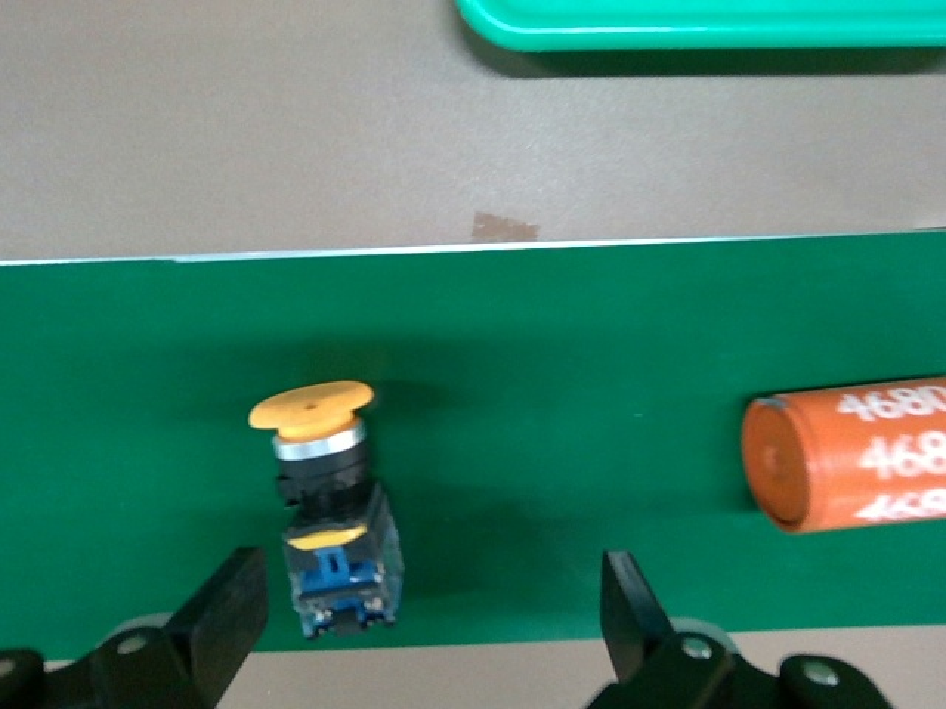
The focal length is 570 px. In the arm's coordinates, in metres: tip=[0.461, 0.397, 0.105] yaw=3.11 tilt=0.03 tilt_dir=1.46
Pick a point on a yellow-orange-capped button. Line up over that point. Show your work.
Yellow-orange-capped button: pixel (314, 412)
Going straight down, the gripper lands at: (445, 506)
Error right in the picture ≈ -0.039 m
Error up in the picture ≈ 0.040 m
Picture right, in the arm's axes = (cos(yaw), sin(yaw)) = (cos(3.11), sin(3.11)) = (-1.000, 0.032)
Picture up, in the arm's axes = (-sin(yaw), cos(yaw)) = (-0.032, -1.000)
Move = error right × picture right + error up × picture up = -0.039 × (-1.000, 0.032) + 0.040 × (-0.032, -1.000) = (0.038, -0.041) m
New position = tip + move = (0.461, 0.397) + (0.038, -0.041) = (0.499, 0.356) m
Length of the move = √(0.038² + (-0.041)²) = 0.056 m
Lined up before moving (within 0.02 m)? 0.056 ≥ 0.02, so no
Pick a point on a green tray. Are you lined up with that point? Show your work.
Green tray: pixel (526, 25)
Going straight down, the gripper lands at: (445, 506)
Error right in the picture ≈ 0.034 m
Error up in the picture ≈ 0.179 m
Picture right, in the arm's axes = (cos(yaw), sin(yaw)) = (cos(3.11), sin(3.11)) = (-1.000, 0.032)
Picture up, in the arm's axes = (-sin(yaw), cos(yaw)) = (-0.032, -1.000)
Move = error right × picture right + error up × picture up = 0.034 × (-1.000, 0.032) + 0.179 × (-0.032, -1.000) = (-0.040, -0.178) m
New position = tip + move = (0.461, 0.397) + (-0.040, -0.178) = (0.421, 0.219) m
Length of the move = √((-0.040)² + (-0.178)²) = 0.182 m
Lined up (within 0.02 m)? 0.182 ≥ 0.02, so no
